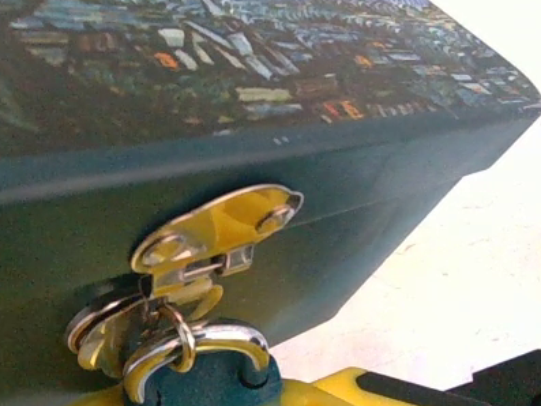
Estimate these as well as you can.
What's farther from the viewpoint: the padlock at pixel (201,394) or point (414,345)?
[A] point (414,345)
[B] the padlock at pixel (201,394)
A
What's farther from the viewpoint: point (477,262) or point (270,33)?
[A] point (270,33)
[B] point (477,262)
B
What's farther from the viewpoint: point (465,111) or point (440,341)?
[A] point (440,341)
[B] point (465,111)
A
